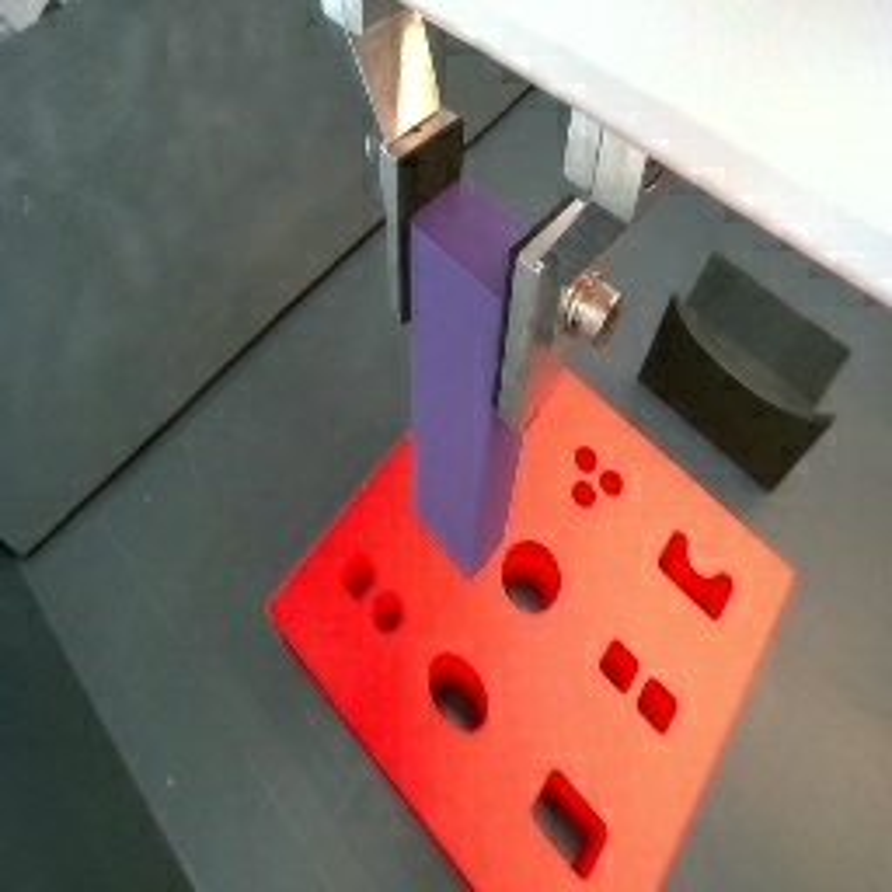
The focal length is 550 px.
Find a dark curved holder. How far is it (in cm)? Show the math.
Position in the image: (768, 409)
Edges: (694, 427), (792, 314)
Apparent span = sqrt((792 - 694)**2 + (427 - 314)**2) = 150 px
Actual span ~ 11.1 cm
Depth = focal length * actual span / apparent span = 550 * 11.1 / 150 = 40.7 cm
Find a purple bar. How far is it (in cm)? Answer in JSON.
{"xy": [461, 454], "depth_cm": 17.3}
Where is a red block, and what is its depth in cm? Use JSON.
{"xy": [559, 716], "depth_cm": 29.7}
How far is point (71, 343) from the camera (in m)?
0.378
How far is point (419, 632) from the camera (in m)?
0.314
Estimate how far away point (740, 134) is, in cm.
6.4
